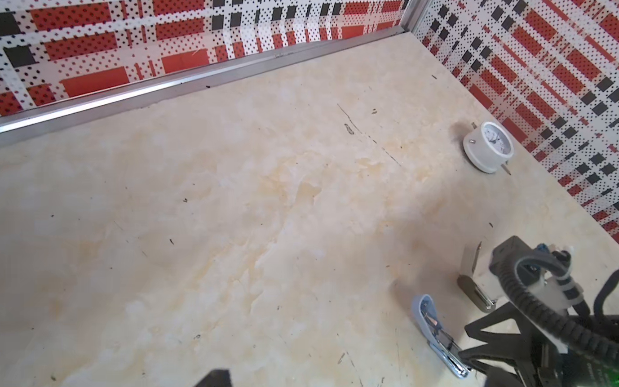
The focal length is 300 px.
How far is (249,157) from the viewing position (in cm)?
42.0

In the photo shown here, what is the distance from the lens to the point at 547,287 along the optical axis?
0.225 meters

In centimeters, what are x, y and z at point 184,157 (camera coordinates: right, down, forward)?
(-14.5, -3.9, 39.6)

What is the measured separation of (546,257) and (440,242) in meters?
0.222

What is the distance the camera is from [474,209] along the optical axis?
0.483 meters

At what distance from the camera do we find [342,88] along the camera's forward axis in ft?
1.797

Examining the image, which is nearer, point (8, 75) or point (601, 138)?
point (8, 75)

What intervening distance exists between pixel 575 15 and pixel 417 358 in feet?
2.210

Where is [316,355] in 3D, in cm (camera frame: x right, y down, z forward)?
(0.9, 15.9, 31.1)

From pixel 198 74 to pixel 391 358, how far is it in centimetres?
45.1

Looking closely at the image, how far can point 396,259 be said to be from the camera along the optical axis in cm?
39.4

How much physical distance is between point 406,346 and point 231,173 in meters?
0.290

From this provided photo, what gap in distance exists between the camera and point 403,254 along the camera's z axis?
40.1 centimetres

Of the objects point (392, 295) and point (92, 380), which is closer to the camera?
point (92, 380)

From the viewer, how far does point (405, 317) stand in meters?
0.354

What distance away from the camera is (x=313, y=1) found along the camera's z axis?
57.5 cm

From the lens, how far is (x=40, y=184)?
0.340 m

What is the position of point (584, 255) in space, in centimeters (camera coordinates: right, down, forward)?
(52.7, 11.1, 50.2)

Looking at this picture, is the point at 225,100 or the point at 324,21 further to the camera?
the point at 324,21

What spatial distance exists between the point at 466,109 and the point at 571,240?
1.070ft

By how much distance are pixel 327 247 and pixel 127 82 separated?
1.126 feet

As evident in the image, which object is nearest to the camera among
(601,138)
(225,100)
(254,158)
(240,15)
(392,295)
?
(392,295)

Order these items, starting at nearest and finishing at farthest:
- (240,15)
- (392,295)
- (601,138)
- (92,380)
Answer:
1. (92,380)
2. (392,295)
3. (240,15)
4. (601,138)
